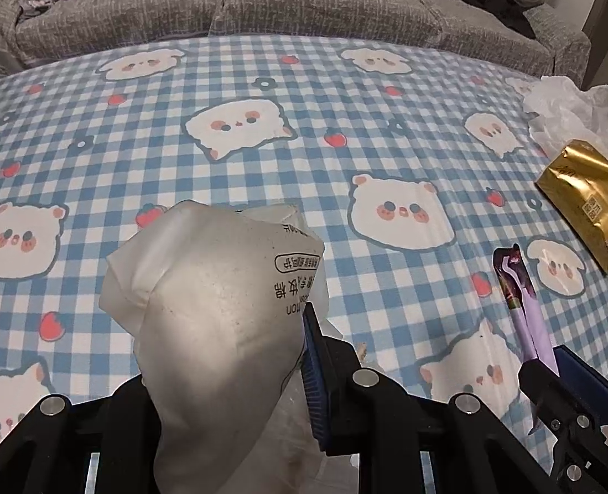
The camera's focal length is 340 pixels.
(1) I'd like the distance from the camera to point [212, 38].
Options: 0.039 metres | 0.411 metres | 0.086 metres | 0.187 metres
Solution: 0.411 metres
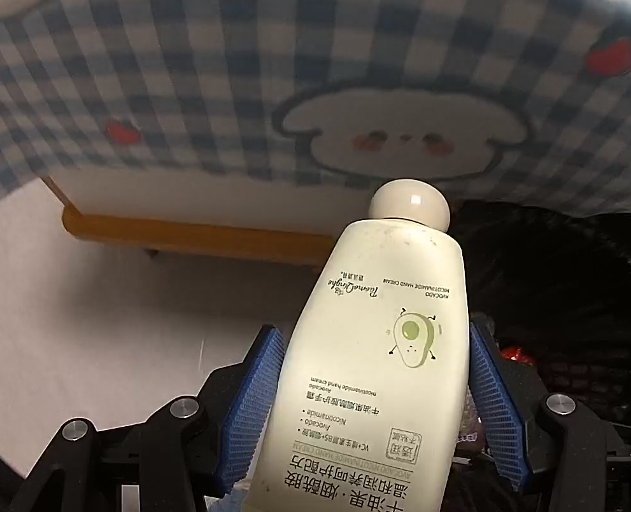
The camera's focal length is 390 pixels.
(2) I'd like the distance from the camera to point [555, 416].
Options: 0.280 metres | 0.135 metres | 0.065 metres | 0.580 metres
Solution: 0.065 metres
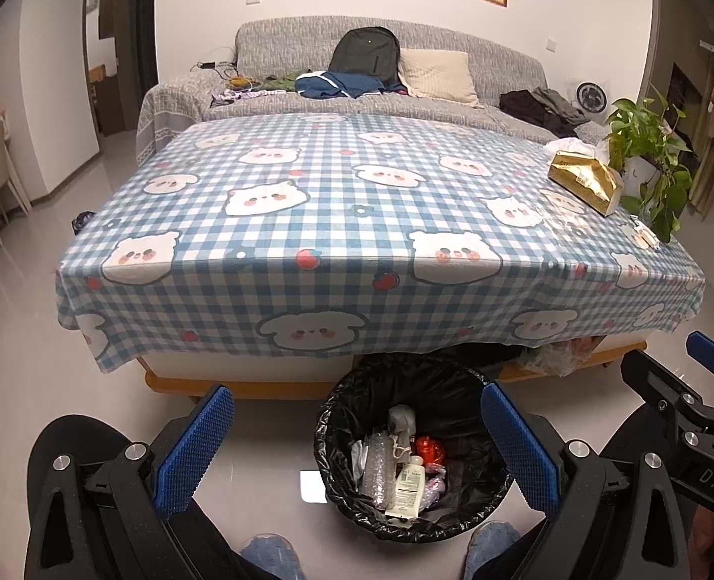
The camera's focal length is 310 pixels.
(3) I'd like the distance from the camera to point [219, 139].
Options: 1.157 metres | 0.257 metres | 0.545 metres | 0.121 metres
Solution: 0.545 metres
